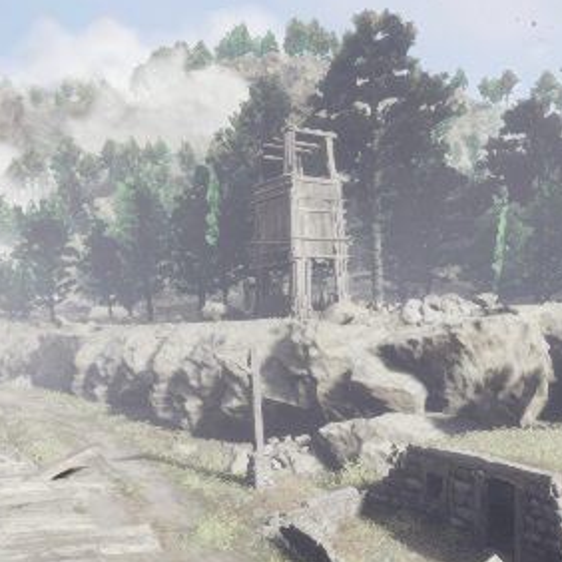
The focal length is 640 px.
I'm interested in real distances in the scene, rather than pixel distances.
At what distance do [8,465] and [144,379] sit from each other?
79.0 feet

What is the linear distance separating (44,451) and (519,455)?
17461 millimetres

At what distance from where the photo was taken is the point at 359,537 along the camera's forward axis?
1693cm

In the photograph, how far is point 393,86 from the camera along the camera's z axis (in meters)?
38.3

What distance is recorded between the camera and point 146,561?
15242 millimetres

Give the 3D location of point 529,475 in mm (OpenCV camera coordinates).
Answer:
(5826, 4582, 14495)

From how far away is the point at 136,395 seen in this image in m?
33.9

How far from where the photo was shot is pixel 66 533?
6.79m

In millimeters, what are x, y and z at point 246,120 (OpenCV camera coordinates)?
(-2295, -9837, 43734)

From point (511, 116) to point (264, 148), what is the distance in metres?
18.2

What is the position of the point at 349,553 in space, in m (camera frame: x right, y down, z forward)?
(1.81, 7.14, 15.75)

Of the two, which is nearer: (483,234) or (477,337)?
(477,337)

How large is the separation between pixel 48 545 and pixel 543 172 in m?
38.1

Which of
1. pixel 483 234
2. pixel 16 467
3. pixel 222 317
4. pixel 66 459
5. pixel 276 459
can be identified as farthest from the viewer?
pixel 483 234

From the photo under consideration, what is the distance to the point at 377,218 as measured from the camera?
1521 inches

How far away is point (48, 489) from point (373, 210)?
32.3m

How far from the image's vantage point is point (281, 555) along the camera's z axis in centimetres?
1586

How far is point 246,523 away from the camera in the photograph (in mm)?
17908

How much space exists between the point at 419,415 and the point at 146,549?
1778 cm

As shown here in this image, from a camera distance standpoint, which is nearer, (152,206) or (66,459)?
(66,459)

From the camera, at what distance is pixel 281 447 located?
23612mm

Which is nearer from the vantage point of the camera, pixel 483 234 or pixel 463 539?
pixel 463 539

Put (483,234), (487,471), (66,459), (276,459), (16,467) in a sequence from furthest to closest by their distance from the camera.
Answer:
(483,234), (276,459), (487,471), (16,467), (66,459)
